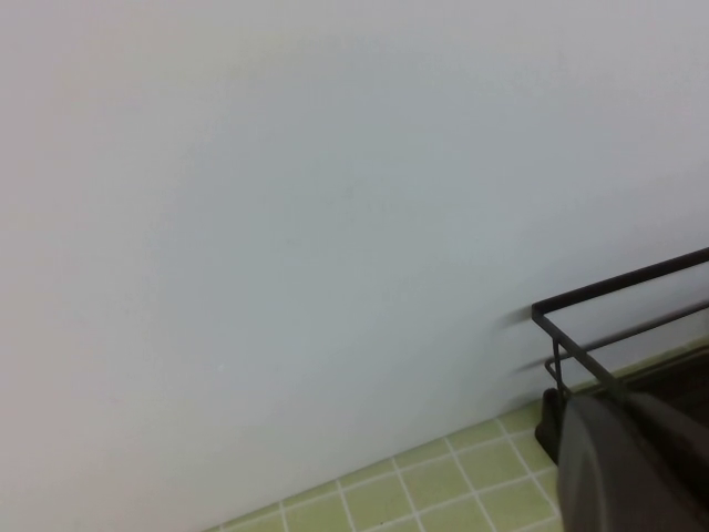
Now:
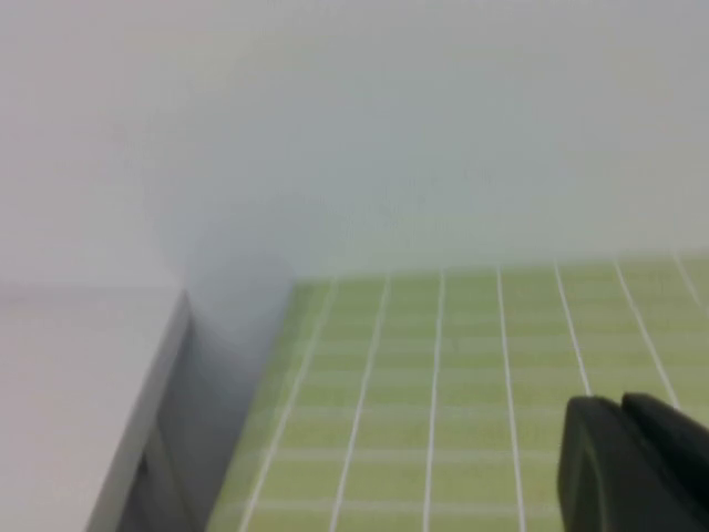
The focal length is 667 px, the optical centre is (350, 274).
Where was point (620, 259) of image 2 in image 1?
out of view
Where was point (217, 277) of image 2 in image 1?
out of view
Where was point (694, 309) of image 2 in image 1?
out of view
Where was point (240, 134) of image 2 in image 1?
out of view
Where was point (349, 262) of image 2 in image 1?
out of view
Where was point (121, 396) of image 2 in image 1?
out of view
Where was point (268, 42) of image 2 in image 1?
out of view
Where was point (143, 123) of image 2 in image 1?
out of view
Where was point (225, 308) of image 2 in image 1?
out of view
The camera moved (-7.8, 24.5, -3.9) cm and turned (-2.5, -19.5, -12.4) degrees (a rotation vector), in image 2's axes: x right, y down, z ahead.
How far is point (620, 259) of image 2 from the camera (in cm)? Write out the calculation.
Match in image 1: out of view, so can't triangulate
Estimated depth: about 52.5 cm
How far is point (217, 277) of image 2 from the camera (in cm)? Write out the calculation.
Match in image 1: out of view, so can't triangulate
Estimated depth: about 61.8 cm
